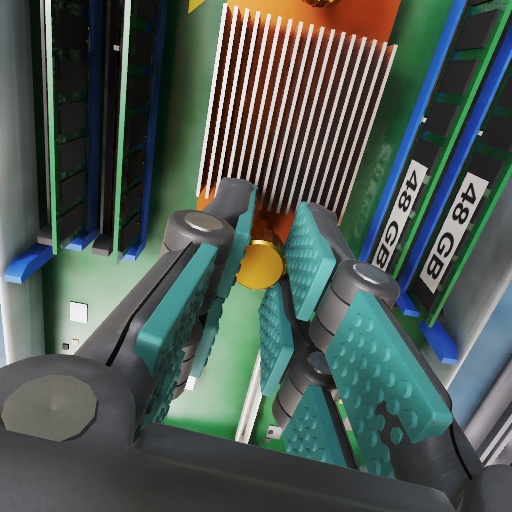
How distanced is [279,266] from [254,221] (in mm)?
32

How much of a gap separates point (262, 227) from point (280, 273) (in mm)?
19

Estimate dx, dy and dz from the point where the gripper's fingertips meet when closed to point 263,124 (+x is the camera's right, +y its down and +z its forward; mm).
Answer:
(2, -57, 17)

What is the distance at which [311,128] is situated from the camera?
0.467 ft

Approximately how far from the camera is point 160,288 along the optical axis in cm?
6.1

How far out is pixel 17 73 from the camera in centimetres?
14.5

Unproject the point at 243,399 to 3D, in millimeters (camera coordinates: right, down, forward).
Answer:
(-8, 88, 230)

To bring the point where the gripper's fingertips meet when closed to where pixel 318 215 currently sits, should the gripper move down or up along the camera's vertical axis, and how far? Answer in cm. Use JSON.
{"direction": "up", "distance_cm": 2.0}

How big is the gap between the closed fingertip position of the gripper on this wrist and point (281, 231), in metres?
0.040

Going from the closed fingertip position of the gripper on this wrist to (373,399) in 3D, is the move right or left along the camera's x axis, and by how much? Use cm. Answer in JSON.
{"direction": "right", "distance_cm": 2.1}

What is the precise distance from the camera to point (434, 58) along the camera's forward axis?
5.76 inches

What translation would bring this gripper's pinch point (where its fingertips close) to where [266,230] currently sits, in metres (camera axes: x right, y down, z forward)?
(0.003, -0.016, 0.011)

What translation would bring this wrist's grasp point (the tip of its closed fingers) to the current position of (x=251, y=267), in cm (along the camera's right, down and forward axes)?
(-0.2, -0.2, 0.5)

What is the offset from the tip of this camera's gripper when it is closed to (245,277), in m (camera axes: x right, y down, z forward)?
(-0.004, 0.001, 0.007)

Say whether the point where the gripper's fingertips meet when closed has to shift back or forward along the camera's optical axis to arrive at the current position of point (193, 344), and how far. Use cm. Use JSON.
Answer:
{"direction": "back", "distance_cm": 3.3}

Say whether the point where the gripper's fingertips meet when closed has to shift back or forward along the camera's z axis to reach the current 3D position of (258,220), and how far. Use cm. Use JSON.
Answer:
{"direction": "forward", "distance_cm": 3.0}

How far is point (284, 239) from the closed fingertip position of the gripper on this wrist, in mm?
41

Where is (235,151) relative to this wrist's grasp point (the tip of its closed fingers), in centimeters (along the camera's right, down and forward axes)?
(-0.8, -4.5, 0.8)

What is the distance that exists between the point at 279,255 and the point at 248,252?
0.036 feet

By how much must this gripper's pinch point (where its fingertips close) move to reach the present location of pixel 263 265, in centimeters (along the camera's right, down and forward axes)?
(0.2, -0.3, 0.5)
